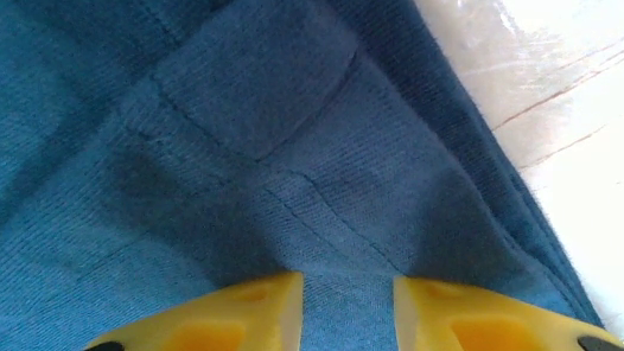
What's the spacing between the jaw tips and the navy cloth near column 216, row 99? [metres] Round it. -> 0.06 m
